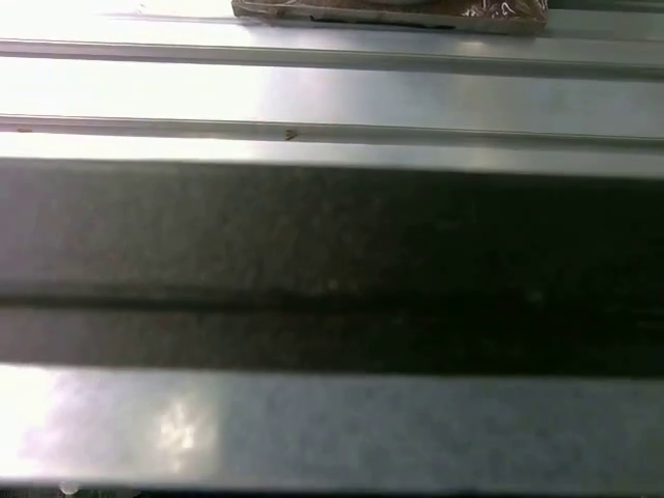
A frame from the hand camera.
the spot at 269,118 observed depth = 20.5 centimetres
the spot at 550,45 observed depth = 21.4 centimetres
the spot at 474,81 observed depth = 21.1 centimetres
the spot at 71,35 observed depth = 20.6 centimetres
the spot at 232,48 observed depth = 20.8 centimetres
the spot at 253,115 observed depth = 20.6 centimetres
